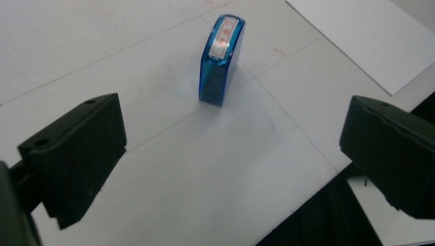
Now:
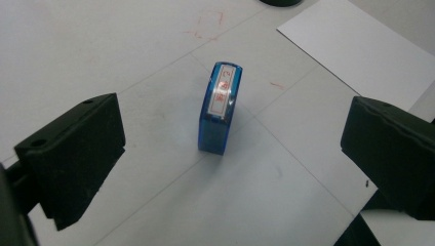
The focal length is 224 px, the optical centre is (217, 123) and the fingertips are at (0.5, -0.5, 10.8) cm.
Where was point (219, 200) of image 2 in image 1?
[213, 145]
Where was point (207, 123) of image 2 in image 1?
[208, 65]
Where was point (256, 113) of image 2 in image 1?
[257, 74]
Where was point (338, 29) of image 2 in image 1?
[347, 5]
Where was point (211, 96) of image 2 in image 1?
[213, 41]
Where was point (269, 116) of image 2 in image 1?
[269, 78]
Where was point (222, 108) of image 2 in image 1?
[222, 51]
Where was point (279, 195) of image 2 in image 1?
[270, 146]
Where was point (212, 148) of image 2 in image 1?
[211, 97]
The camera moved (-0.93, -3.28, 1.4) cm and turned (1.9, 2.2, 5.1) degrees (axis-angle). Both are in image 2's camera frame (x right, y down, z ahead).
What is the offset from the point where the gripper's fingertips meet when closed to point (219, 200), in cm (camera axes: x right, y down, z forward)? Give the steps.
Same point in image 1: (213, 145)
Lens distortion: small
Without the rotation = (213, 145) rotated by (-1.9, -2.2, -5.1) degrees = (207, 153)
Disparity in y = 153 - 200 = -47 px
Pixels from centre = 153 - 123 = 30 px
Depth = (focal length * move down - pixels from centre * move ahead) / disparity = (224 * (-3.28) - 30 * 1.4) / (-47) = (-734.72 - 42) / (-47) = -776.72 / (-47) = 16.5 cm
Right of the camera = (x - centre x) * depth / focal length = (219 - 217) * 16.5 / 224 = 0.1 cm
Down from the camera = (y - centre y) * depth / focal length = (200 - 123) * 16.5 / 224 = 5.7 cm
Offset = (right, down, depth) - fingertips = (0.1, 5.7, 16.5) - (0.5, -0.5, 10.8) = (-0.4, 6.2, 5.7) cm
Is that point where the fingertips would close? no
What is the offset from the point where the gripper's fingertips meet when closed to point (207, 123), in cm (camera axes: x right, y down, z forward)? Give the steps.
Same point in image 1: (208, 65)
Lens distortion: small
Without the rotation = (208, 65) rotated by (-1.9, -2.2, -5.1) degrees = (195, 74)
Disparity in y = 74 - 123 = -49 px
Pixels from centre = 74 - 123 = -49 px
Depth = (focal length * move down - pixels from centre * move ahead) / disparity = (224 * (-3.28) - (-49) * 1.4) / (-49) = (-734.72 - (-68.6)) / (-49) = -666.12 / (-49) = 13.6 cm
Right of the camera = (x - centre x) * depth / focal length = (207 - 217) * 13.6 / 224 = -0.6 cm
Down from the camera = (y - centre y) * depth / focal length = (123 - 123) * 13.6 / 224 = 0.0 cm
Offset = (right, down, depth) - fingertips = (-0.6, 0.0, 13.6) - (0.5, -0.5, 10.8) = (-1.1, 0.5, 2.8) cm
Is that point where the fingertips would close? no
